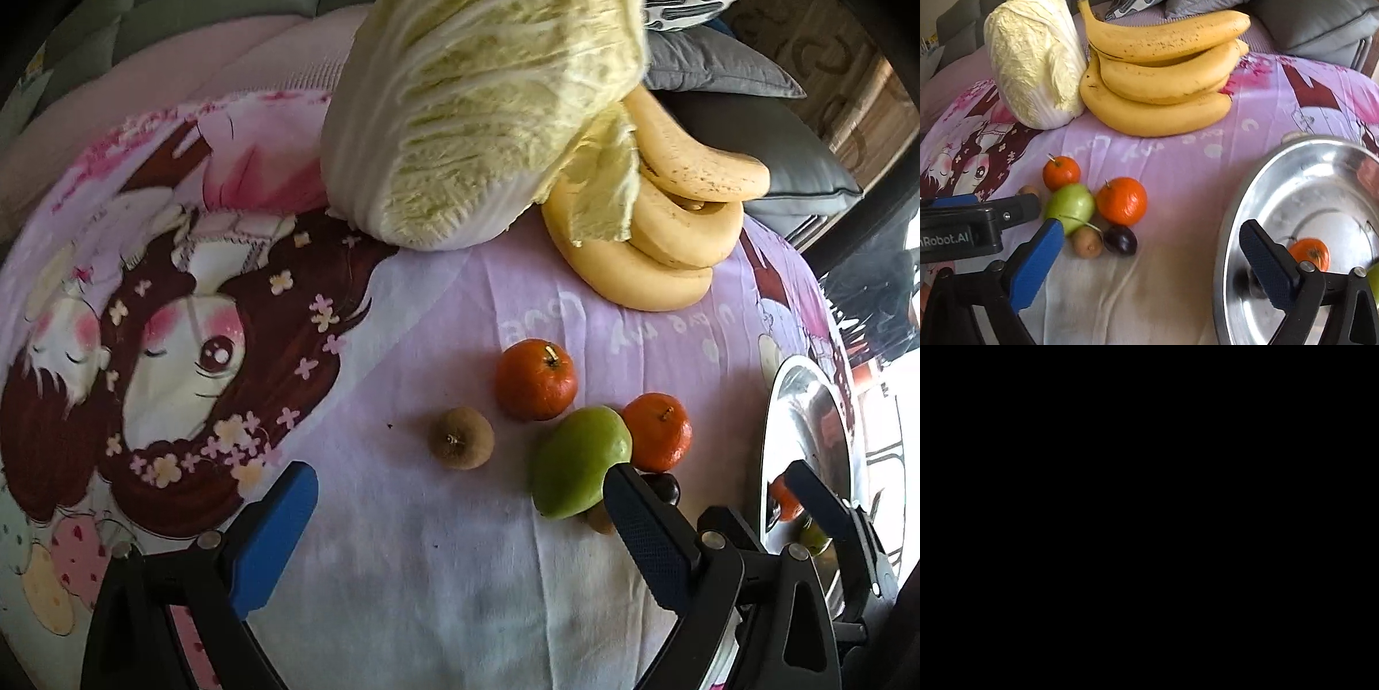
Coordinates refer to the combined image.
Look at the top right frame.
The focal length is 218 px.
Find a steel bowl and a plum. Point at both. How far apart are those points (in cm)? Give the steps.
Steel bowl: at (1252, 190), depth ≈ 14.5 cm
Plum: at (1123, 240), depth ≈ 14.9 cm
Gap in the image plane ≈ 10.1 cm
Depth gap = 14.9 - 14.5 = 0.4 cm
Distance = √(gap in the image plane² + depth gap²) = √(10.1² + 0.4²) = 10.1 cm
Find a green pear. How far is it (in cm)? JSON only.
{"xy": [1072, 206], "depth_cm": 16.0}
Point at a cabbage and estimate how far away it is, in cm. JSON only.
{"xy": [1033, 59], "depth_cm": 16.4}
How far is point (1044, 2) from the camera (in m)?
0.143
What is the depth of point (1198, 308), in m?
0.125
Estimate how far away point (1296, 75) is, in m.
0.273
